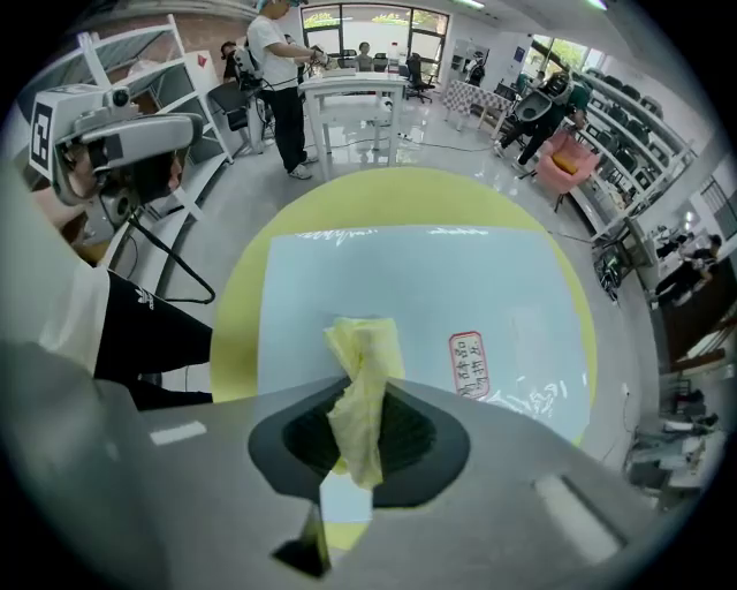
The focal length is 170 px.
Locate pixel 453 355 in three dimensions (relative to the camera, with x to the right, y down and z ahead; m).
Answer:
(0.065, 0.047, 0.115)

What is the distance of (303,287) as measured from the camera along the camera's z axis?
134 mm

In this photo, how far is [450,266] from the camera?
0.141 meters

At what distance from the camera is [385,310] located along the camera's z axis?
12.8cm

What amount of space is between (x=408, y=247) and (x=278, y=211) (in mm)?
1440

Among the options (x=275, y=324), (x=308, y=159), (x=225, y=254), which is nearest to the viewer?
(x=275, y=324)

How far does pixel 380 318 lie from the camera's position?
126 mm

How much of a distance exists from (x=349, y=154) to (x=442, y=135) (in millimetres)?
1492

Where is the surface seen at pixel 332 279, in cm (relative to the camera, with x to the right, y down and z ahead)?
(-2.6, -0.9, 13.7)

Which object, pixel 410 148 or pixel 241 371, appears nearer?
pixel 241 371

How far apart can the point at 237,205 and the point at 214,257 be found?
554 mm

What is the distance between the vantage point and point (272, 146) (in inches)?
66.50

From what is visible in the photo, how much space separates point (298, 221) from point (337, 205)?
2.43 inches

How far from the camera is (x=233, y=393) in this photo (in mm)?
149

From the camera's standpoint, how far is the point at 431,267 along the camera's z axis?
0.141 metres

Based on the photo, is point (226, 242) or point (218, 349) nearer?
point (218, 349)

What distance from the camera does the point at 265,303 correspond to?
128mm

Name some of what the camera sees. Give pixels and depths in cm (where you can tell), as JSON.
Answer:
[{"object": "pale blue flat board", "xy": [403, 294], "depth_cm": 13.3}, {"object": "white desk", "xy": [352, 87]}, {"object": "crumpled yellow cloth", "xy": [359, 386]}, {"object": "red-framed label", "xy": [469, 362], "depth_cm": 11.2}, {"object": "round yellow table", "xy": [392, 196], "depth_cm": 24.8}]
